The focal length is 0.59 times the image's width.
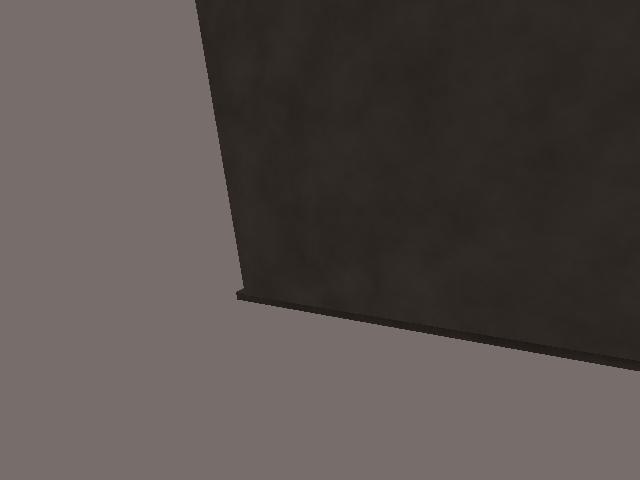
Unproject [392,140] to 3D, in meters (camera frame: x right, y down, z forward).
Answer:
(0.300, -0.412, 1.598)

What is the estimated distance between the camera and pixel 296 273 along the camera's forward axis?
2.088 metres

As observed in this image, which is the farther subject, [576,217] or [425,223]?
[425,223]

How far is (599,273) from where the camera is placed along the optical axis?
1.315 m

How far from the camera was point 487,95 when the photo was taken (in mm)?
1364

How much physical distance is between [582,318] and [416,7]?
4.187 ft

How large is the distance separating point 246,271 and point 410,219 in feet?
3.590

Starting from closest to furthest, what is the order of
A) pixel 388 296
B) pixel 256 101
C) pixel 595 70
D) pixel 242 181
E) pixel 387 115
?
pixel 595 70 < pixel 387 115 < pixel 388 296 < pixel 256 101 < pixel 242 181

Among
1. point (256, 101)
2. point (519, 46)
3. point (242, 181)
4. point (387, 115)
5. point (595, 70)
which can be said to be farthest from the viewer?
point (242, 181)

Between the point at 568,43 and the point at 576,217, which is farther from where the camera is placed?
the point at 576,217

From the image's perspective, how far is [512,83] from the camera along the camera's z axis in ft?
4.307

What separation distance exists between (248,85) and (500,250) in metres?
1.409

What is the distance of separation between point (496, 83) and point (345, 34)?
25.37 inches

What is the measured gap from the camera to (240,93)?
1982 millimetres

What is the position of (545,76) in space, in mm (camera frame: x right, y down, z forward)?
(735, -533, 1257)

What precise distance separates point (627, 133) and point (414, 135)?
0.676 meters

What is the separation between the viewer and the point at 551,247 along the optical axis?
1375mm

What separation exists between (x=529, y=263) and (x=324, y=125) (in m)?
1.024

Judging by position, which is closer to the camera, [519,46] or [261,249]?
[519,46]

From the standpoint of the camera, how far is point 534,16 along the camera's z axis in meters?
1.233

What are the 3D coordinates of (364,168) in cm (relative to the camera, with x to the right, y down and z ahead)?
(19.6, -31.5, 170.2)

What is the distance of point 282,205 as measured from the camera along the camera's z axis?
79.49 inches

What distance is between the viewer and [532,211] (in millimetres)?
1379
